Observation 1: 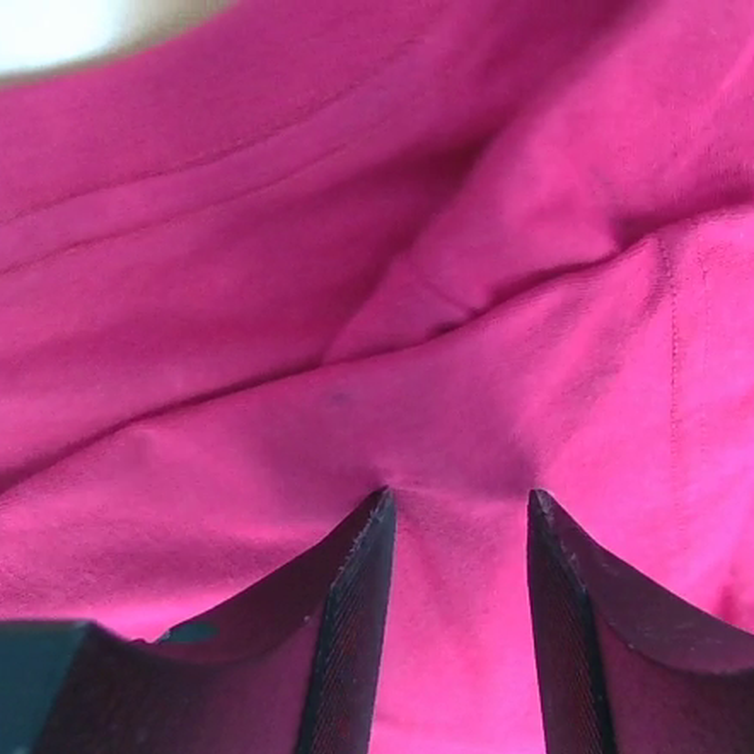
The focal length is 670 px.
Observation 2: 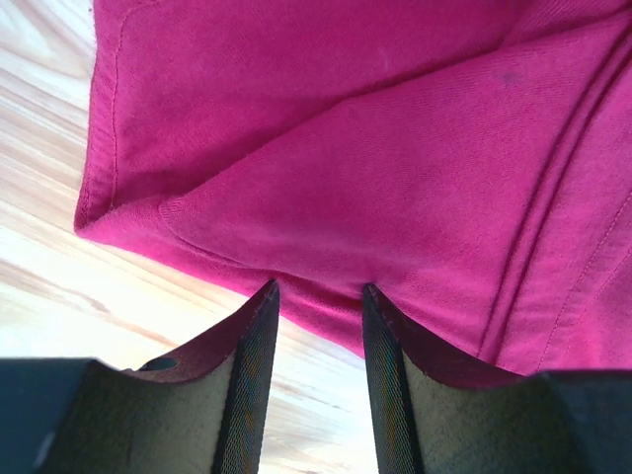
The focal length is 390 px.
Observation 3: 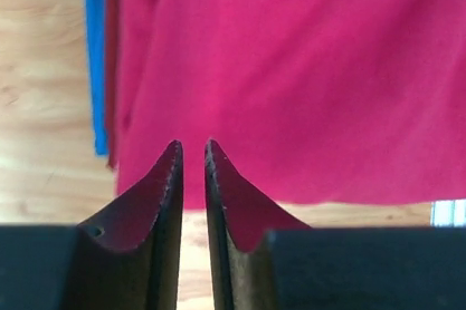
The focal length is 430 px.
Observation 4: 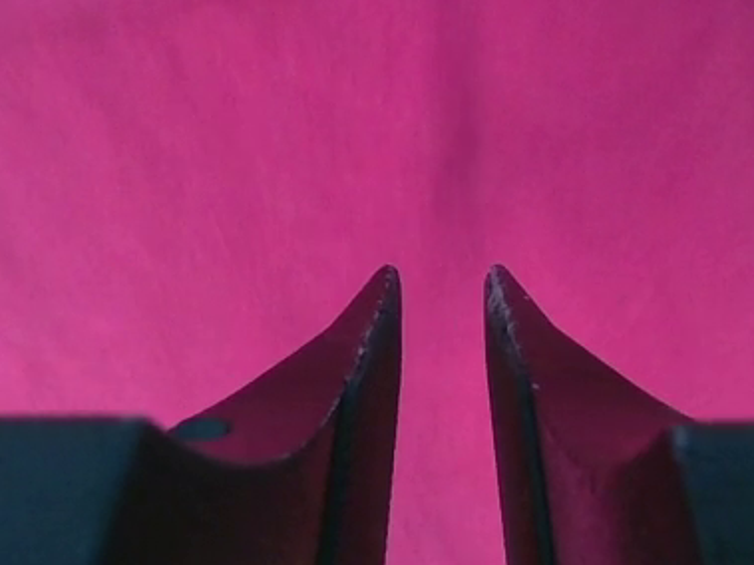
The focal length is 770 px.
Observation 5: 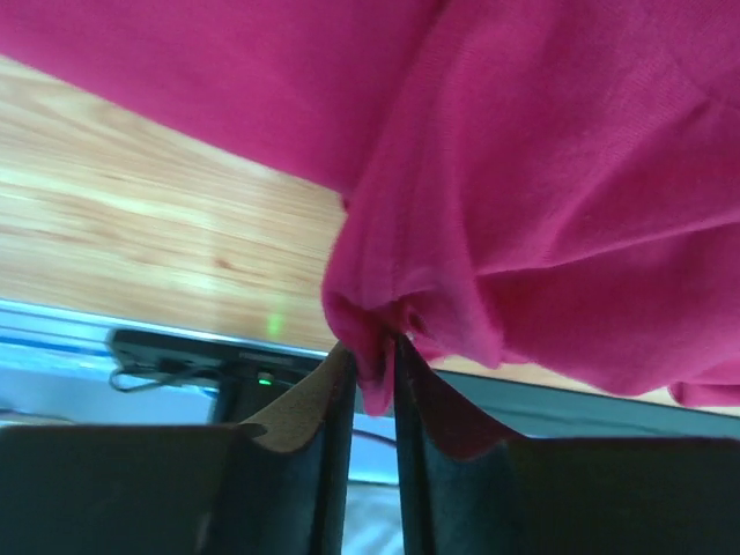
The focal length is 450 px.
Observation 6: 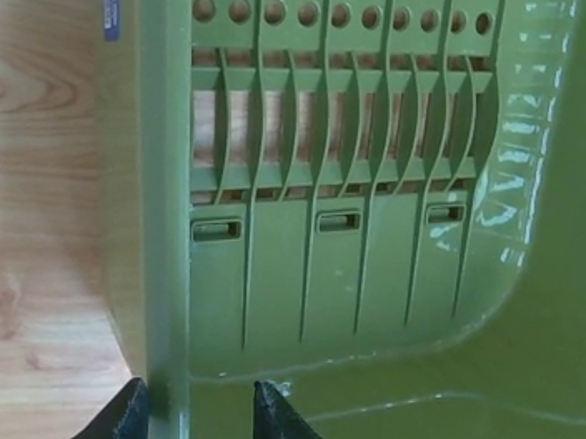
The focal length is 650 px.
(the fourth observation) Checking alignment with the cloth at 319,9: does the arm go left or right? To center on the cloth at 319,9, the arm must translate left.
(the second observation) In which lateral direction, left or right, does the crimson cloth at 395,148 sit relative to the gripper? Measured against the claw, the crimson cloth at 395,148 lies right.
